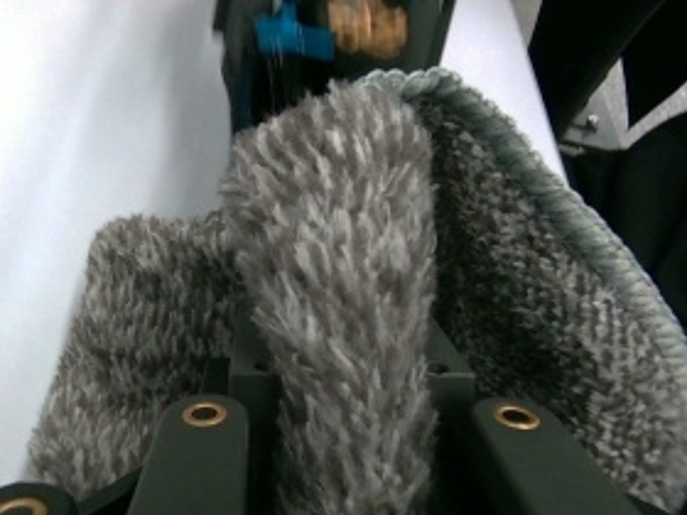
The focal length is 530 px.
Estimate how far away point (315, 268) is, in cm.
7.7
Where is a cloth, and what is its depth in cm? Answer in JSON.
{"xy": [337, 283], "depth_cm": 7.5}
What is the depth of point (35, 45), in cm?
18.9
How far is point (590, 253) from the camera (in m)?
0.092
